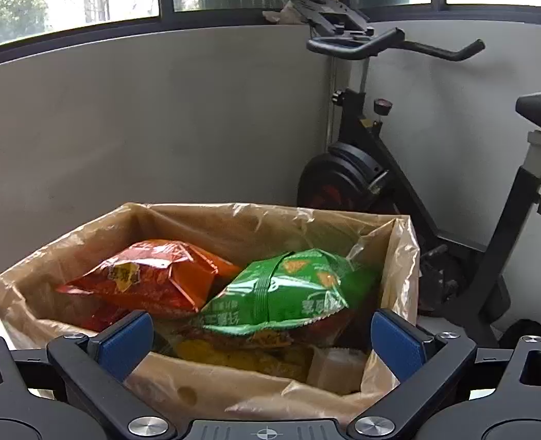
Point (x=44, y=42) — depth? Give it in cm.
approximately 99.8 centimeters
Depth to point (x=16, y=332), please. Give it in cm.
approximately 19.6 centimeters
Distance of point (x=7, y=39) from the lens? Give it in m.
approximately 0.953 meters
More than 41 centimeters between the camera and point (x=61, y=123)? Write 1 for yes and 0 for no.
1
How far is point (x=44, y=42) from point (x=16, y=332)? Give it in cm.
approximately 117.6 centimeters
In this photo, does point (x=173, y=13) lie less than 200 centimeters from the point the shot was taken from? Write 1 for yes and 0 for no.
1
